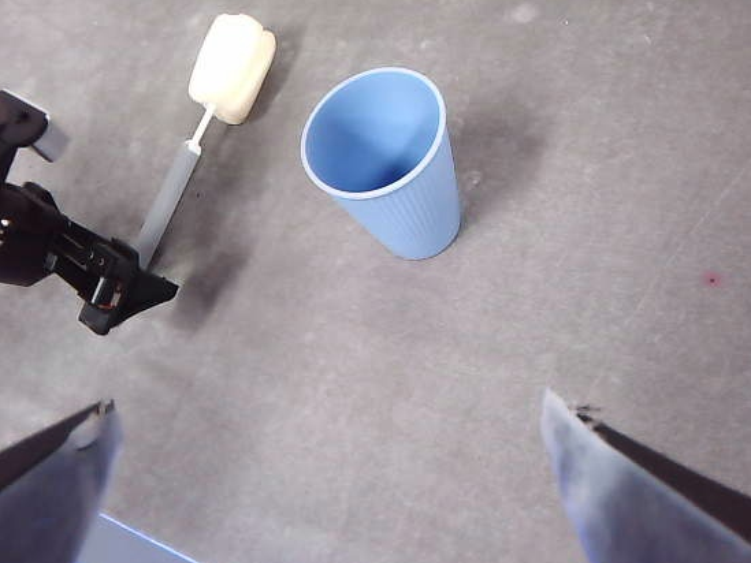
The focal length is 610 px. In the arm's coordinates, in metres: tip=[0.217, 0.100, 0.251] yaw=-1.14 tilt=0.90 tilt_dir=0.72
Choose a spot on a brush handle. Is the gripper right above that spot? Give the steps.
Brush handle: pixel (167, 200)
Where the gripper would land: (485, 540)
Gap right in the image ≈ -0.225 m
Gap up in the image ≈ 0.263 m
Image right, in the arm's axes = (cos(yaw), sin(yaw)) = (cos(-1.14), sin(-1.14)) = (0.418, -0.909)
Image up, in the arm's axes = (-sin(yaw), cos(yaw)) = (0.909, 0.418)
Move = gap right × image right + gap up × image up = -0.225 × (0.418, -0.909) + 0.263 × (0.909, 0.418) = (0.145, 0.314) m
New position = tip + move = (0.217, 0.100) + (0.145, 0.314) = (0.362, 0.414) m
Length of the move = √(0.145² + 0.314²) = 0.346 m
Lined up (within 0.02 m)? 0.346 ≥ 0.02, so no
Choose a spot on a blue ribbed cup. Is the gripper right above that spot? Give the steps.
Blue ribbed cup: pixel (374, 148)
Where the gripper would land: (485, 540)
Gap right in the image ≈ -0.038 m
Gap up in the image ≈ 0.230 m
Image right, in the arm's axes = (cos(yaw), sin(yaw)) = (cos(-1.14), sin(-1.14)) = (0.418, -0.909)
Image up, in the arm's axes = (-sin(yaw), cos(yaw)) = (0.909, 0.418)
Move = gap right × image right + gap up × image up = -0.038 × (0.418, -0.909) + 0.230 × (0.909, 0.418) = (0.193, 0.131) m
New position = tip + move = (0.217, 0.100) + (0.193, 0.131) = (0.410, 0.231) m
Length of the move = √(0.193² + 0.131²) = 0.233 m
Lined up (within 0.02 m)? 0.233 ≥ 0.02, so no
